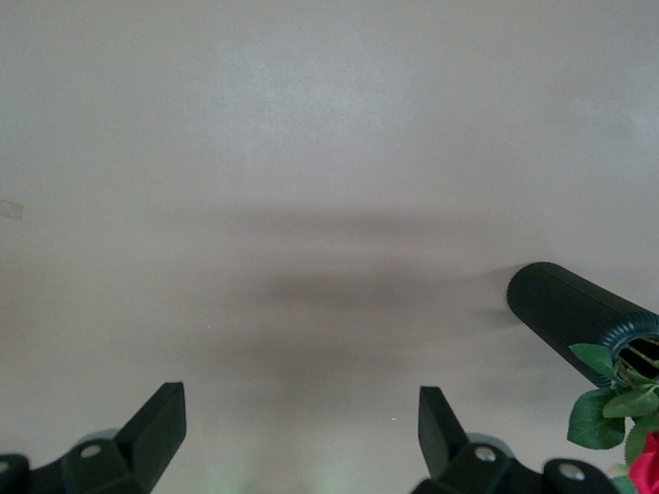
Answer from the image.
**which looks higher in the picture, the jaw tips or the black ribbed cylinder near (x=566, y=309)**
In the picture, the black ribbed cylinder near (x=566, y=309) appears higher than the jaw tips.

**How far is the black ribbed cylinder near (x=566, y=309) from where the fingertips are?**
My estimate: 0.404 meters.

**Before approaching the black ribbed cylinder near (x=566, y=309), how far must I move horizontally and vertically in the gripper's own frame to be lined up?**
You'd move 0.283 meters to the right and 0.044 meters down.

